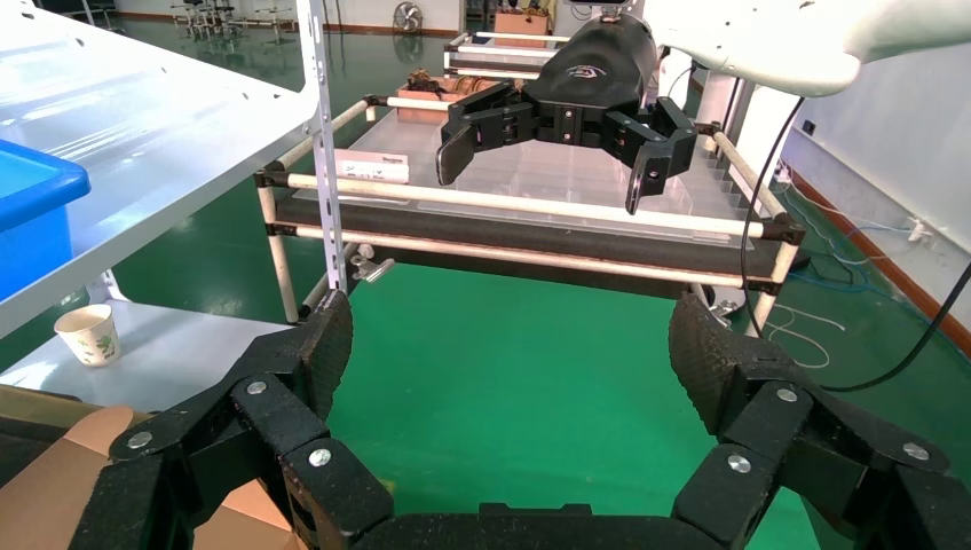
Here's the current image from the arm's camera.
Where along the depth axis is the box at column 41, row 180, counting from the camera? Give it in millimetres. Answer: 292
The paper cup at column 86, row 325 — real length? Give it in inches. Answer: 3.6
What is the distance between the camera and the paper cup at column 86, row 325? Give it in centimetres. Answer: 74.8
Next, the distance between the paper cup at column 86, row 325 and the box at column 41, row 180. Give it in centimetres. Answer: 58.5
